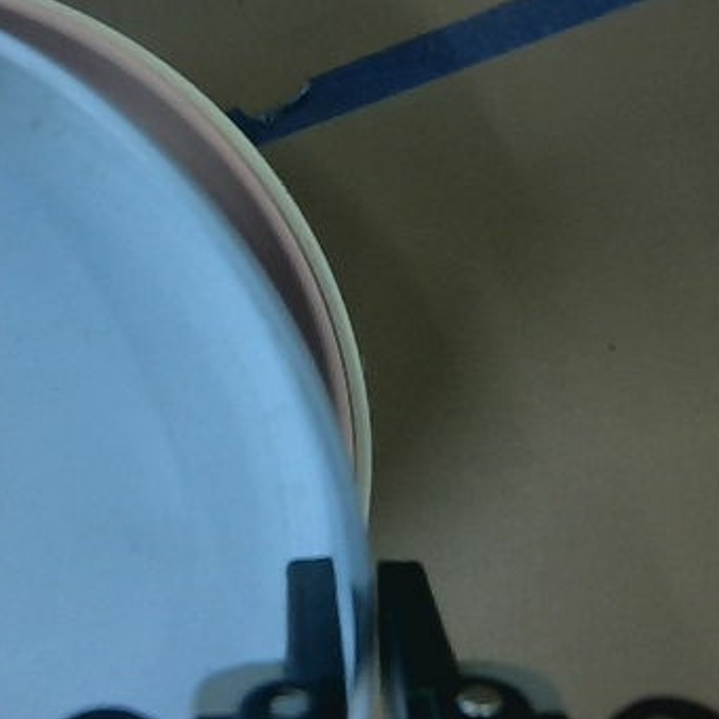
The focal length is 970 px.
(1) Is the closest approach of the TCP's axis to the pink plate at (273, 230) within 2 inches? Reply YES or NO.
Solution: NO
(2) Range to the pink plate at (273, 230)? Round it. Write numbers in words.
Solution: seven inches
